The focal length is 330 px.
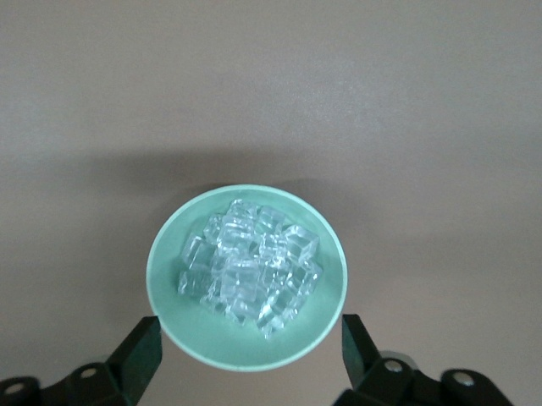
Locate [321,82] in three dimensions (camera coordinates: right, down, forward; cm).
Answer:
(3.6, -9.2, 24.5)

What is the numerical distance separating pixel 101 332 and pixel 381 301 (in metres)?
0.24

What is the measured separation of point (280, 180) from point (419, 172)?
0.11 metres

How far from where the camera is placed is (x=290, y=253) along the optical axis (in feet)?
0.80

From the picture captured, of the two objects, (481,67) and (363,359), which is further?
(481,67)

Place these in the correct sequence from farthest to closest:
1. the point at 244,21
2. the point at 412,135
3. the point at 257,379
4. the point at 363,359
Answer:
1. the point at 257,379
2. the point at 412,135
3. the point at 244,21
4. the point at 363,359

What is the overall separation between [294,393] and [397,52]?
30.4cm

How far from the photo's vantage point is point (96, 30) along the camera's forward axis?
9.19 inches

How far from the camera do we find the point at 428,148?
0.26m

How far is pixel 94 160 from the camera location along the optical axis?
25.2 centimetres

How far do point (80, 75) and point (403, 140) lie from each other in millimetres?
249

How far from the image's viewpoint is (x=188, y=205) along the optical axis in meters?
0.21

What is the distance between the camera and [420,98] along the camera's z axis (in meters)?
0.25

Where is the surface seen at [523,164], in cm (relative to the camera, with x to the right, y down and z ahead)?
(20.2, -3.2, 26.2)

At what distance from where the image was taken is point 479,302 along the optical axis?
11.27 inches

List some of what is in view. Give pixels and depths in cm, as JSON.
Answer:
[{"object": "bowl", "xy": [174, 331], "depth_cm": 22.9}]

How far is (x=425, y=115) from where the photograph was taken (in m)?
0.25

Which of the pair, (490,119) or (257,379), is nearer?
(490,119)
